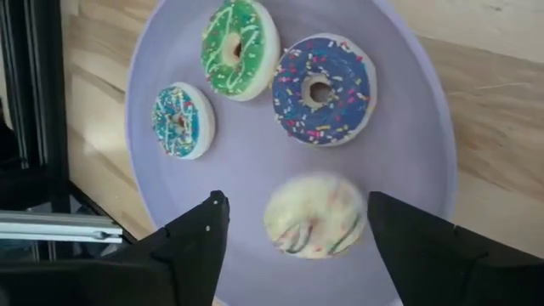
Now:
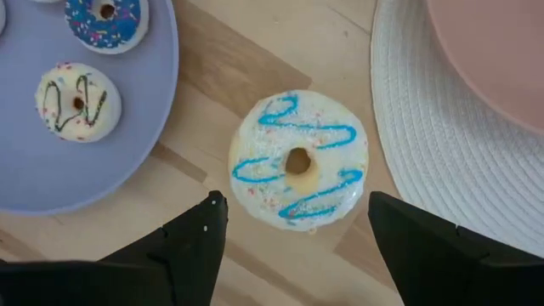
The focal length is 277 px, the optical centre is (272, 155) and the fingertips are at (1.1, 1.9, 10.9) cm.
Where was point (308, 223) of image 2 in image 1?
out of view
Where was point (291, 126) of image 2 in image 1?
out of view
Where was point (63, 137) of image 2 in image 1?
[299, 259]
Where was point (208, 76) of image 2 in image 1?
[484, 148]
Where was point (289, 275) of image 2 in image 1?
out of view
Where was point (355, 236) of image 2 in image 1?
out of view
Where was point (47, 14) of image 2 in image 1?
[251, 107]
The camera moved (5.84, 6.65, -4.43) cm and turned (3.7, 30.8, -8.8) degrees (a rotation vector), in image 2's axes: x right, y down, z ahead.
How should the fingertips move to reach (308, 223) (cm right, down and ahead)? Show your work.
Match in image 1: out of view, so can't triangulate
Depth ~ 15.8 cm
Right of the camera = (x - centre x) * depth / focal length = (308 - 272) * 15.8 / 277 = 2.1 cm
Down from the camera = (y - centre y) * depth / focal length = (223 - 155) * 15.8 / 277 = 3.9 cm
From the fingertips = (right, down, depth) - fingertips = (2.1, 3.9, 15.8) - (1.1, 1.9, 10.9) = (1.0, 2.0, 4.9) cm
Between the fingers? no
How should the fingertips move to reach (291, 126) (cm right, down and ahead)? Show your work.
Match in image 1: out of view, so can't triangulate
Depth ~ 15.1 cm
Right of the camera = (x - centre x) * depth / focal length = (291 - 272) * 15.1 / 277 = 1.0 cm
Down from the camera = (y - centre y) * depth / focal length = (126 - 155) * 15.1 / 277 = -1.6 cm
From the fingertips = (right, down, depth) - fingertips = (1.0, -1.6, 15.1) - (1.1, 1.9, 10.9) = (-0.1, -3.5, 4.2) cm
Between the fingers? no
